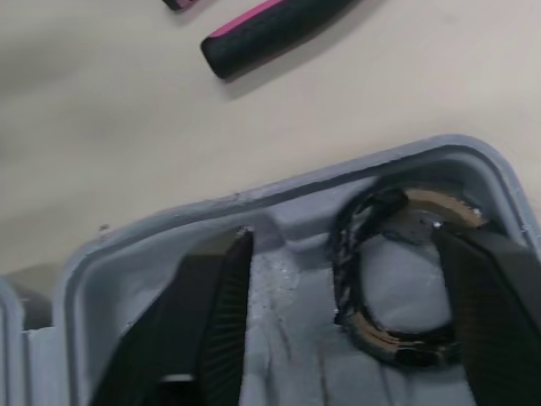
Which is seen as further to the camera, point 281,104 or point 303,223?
point 281,104

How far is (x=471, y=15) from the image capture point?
0.149 m

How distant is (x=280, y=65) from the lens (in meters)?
0.160

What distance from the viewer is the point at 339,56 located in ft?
0.512

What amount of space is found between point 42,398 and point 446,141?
0.409ft

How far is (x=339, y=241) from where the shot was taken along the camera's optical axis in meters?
0.118

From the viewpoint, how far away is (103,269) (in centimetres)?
12.8

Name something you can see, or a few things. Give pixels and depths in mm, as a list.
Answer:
- black tape roll (402, 277): 116 mm

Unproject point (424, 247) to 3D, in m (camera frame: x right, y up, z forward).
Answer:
(0.041, -0.012, 0.117)

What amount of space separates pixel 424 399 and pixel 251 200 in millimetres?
65

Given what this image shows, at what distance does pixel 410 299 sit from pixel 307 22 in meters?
0.094

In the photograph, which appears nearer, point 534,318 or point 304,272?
point 534,318

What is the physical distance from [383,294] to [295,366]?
0.030 metres

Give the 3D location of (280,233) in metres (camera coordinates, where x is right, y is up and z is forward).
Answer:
(0.003, -0.009, 0.127)

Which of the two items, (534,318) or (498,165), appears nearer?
(534,318)

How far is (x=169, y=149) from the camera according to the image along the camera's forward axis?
159 millimetres

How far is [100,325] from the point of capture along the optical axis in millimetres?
128

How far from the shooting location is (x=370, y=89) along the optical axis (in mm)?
149
